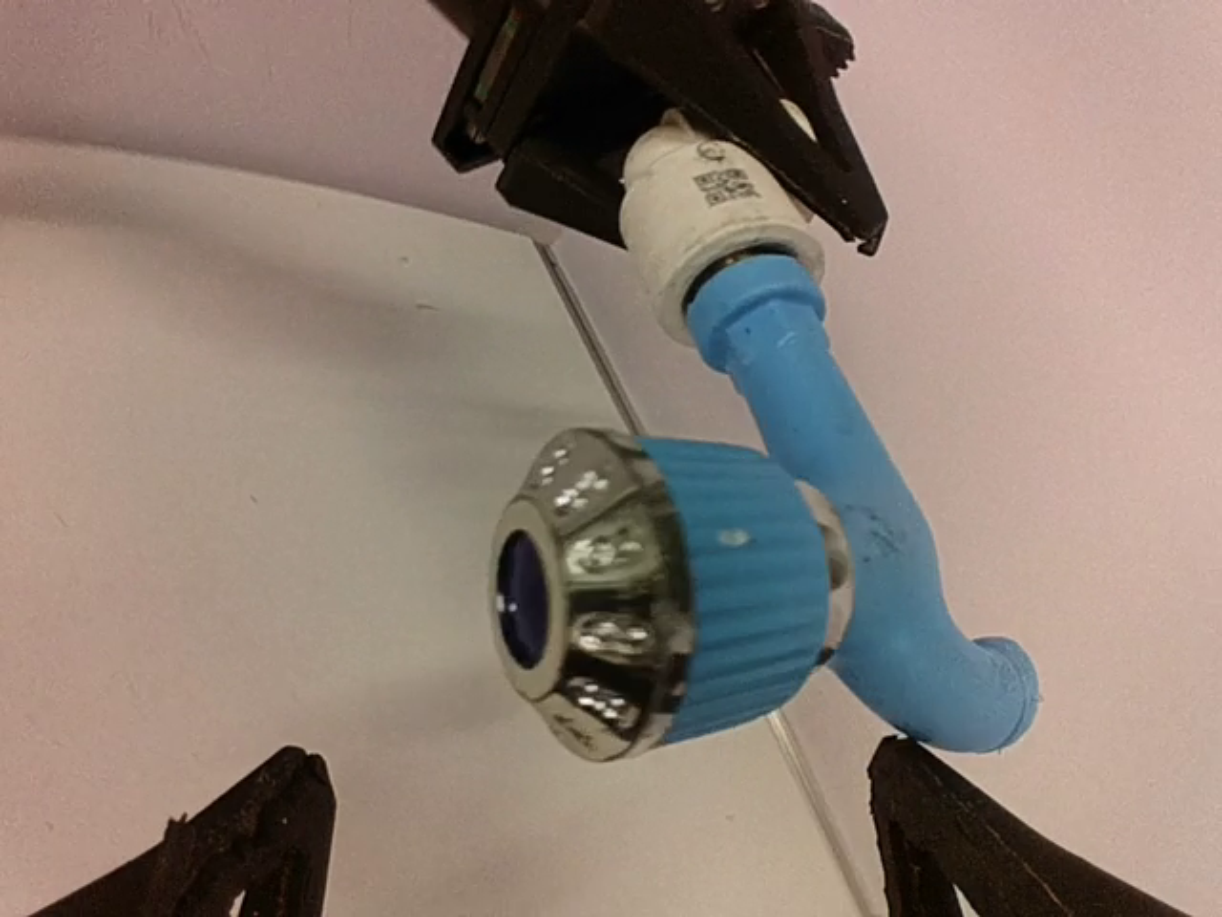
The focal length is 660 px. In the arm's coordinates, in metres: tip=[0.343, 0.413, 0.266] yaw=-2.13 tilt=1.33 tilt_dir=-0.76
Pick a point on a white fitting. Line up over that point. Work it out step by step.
White fitting: pixel (701, 201)
Going straight down, the gripper lands at: (611, 788)
Error right in the image ≈ -0.019 m (as if seen from straight overhead; perspective puts the point's pixel right of the landing spot)
Error up in the image ≈ 0.088 m
Image right, in the arm's axes = (cos(yaw), sin(yaw)) = (cos(-2.13), sin(-2.13)) = (-0.531, -0.848)
Image up, in the arm's axes = (-sin(yaw), cos(yaw)) = (0.848, -0.531)
Move = error right × image right + error up × image up = -0.019 × (-0.531, -0.848) + 0.088 × (0.848, -0.531) = (0.085, -0.031) m
Target = tip + move = (0.343, 0.413) + (0.085, -0.031) = (0.428, 0.382) m
Length of the move = √(0.085² + (-0.031)²) = 0.090 m
Lined up before moving (within 0.02 m)? 0.090 ≥ 0.02, so no
